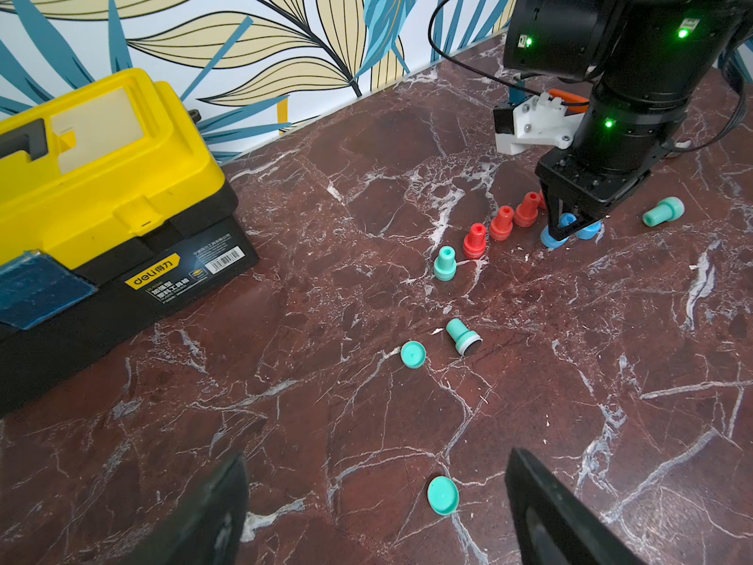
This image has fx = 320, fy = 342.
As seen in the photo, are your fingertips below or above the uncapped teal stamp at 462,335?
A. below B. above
A. below
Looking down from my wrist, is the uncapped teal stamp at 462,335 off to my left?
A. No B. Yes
A. No
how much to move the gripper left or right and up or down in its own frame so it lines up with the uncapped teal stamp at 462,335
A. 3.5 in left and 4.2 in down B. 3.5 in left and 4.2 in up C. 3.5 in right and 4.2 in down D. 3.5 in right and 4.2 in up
C. 3.5 in right and 4.2 in down
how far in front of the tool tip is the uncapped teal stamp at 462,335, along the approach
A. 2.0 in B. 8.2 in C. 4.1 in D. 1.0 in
B. 8.2 in
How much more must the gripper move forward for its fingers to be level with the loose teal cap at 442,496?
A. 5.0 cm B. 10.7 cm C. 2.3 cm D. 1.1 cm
B. 10.7 cm
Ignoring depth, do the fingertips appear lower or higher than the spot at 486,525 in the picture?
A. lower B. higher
B. higher
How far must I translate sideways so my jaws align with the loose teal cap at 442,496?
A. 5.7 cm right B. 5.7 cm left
A. 5.7 cm right
